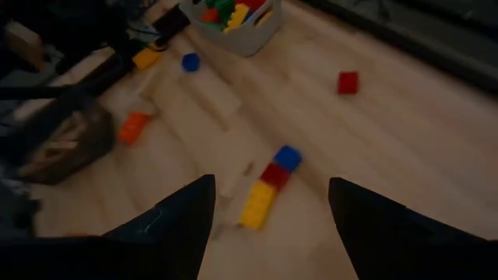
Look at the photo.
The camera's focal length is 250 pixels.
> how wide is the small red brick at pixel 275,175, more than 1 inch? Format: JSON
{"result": true}
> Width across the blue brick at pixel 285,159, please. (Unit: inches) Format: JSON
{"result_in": 1.4}
